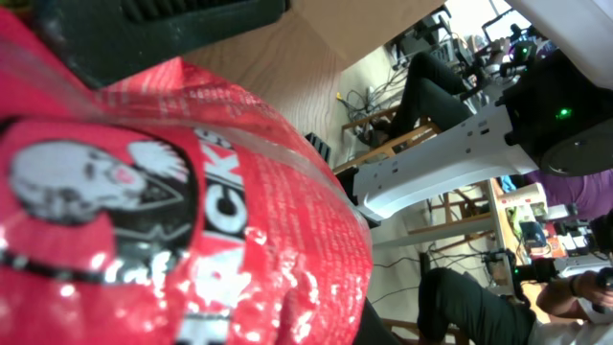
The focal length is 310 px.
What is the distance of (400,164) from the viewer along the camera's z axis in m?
0.37

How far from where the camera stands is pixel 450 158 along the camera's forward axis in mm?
317

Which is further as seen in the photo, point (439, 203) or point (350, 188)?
point (439, 203)

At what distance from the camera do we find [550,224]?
5.837 ft

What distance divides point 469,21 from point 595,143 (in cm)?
369.0

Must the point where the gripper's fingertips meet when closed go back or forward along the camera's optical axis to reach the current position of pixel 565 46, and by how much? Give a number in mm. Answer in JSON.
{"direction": "forward", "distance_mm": 108}

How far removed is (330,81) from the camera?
80.1cm

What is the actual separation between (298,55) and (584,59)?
0.60 metres

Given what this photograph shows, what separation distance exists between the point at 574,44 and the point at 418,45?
155.93 inches

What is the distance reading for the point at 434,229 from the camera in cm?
191.1

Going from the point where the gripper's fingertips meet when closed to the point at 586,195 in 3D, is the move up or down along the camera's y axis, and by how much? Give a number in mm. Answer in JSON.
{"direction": "down", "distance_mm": 90}

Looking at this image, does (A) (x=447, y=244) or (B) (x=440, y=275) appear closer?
(B) (x=440, y=275)

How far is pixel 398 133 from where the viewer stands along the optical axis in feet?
6.44

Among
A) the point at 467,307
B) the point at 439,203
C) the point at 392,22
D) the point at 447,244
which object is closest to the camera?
the point at 392,22

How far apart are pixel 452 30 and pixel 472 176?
372.2cm

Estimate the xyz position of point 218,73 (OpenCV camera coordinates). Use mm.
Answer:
(-154, -171, 532)

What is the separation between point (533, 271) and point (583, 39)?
4.235 ft

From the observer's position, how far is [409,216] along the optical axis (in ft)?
9.06

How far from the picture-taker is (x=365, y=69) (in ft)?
10.67

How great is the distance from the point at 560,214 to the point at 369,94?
6.119 feet

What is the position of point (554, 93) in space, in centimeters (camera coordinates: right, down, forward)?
(20.6, -6.7, 25.9)

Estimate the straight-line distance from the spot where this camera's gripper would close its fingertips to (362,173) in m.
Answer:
0.33

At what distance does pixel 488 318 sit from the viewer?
42.24 inches

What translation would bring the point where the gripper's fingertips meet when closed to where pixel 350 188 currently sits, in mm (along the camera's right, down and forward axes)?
(56, -13, 324)

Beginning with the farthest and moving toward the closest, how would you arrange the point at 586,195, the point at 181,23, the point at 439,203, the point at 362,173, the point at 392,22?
the point at 439,203
the point at 586,195
the point at 392,22
the point at 362,173
the point at 181,23

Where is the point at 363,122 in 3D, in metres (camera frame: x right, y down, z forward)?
(0.410, -0.380, 2.333)

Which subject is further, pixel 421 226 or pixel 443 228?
pixel 421 226
